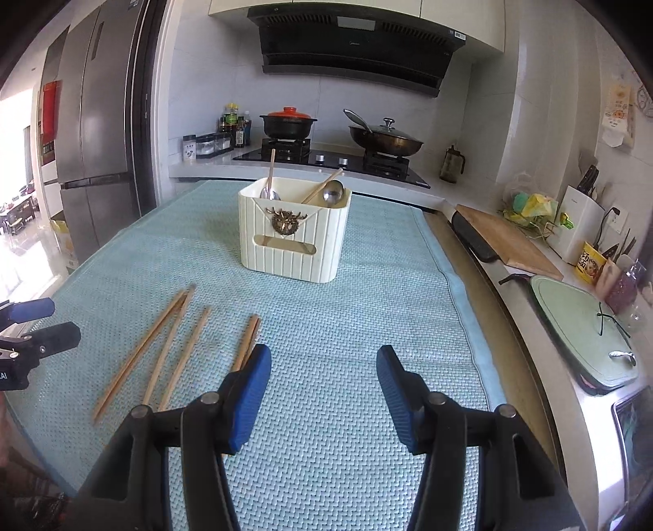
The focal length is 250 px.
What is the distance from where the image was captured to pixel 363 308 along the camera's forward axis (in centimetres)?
36.0

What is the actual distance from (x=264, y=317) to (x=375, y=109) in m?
1.239

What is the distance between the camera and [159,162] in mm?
712

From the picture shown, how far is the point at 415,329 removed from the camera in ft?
1.104

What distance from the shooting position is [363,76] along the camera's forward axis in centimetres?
88.7

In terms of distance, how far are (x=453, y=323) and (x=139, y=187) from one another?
1117mm

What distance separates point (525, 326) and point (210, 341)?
0.470 meters

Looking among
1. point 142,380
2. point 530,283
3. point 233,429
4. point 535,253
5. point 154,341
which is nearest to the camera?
point 233,429

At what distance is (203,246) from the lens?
0.438 meters

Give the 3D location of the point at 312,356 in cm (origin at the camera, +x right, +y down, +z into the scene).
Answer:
(-1.1, 8.6, 28.5)

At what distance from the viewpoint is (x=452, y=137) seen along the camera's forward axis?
3.466ft

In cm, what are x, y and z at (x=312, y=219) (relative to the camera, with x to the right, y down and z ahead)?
(-1.4, -8.5, 32.9)

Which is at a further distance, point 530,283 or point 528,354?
point 530,283

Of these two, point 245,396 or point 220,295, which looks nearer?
point 245,396

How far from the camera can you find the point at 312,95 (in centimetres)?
104.1

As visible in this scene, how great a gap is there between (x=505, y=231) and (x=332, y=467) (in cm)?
66.5

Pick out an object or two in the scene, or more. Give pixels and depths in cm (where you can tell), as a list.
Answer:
- wok [385,139]: 81.0 cm
- cutting board [506,241]: 46.6 cm
- fridge [102,123]
- red-lidded pot [288,123]: 85.9 cm

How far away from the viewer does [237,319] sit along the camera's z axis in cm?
31.0
